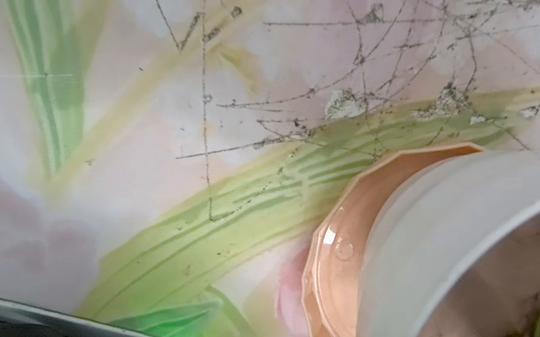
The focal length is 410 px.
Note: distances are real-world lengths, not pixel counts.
How far is pixel [298, 306] to pixel [292, 241]? Round it.

Pixel [298, 306] and pixel [292, 241] are 3 cm apart.

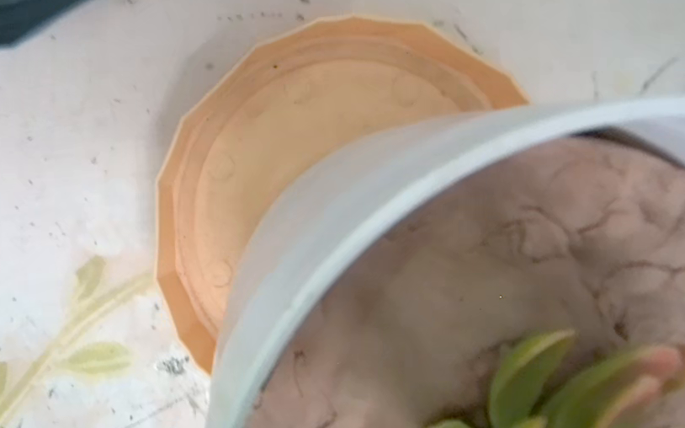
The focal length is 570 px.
How far is pixel [594, 401] to pixel [7, 42]? Round it.

Pixel [594, 401] and pixel [7, 42] are 18 cm apart.

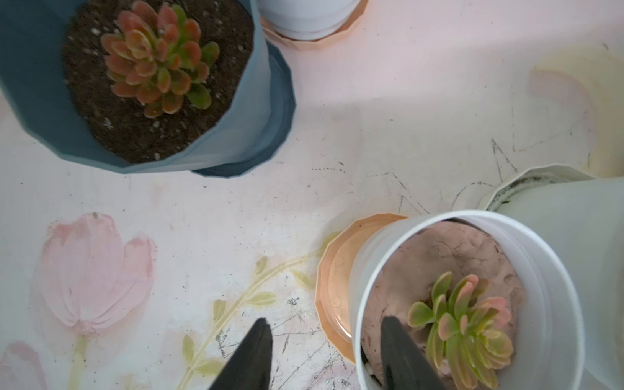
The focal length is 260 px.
How far is pixel [425, 194] to pixel [541, 257]? Round it.

Pixel [425, 194] and pixel [541, 257] are 12 cm apart.

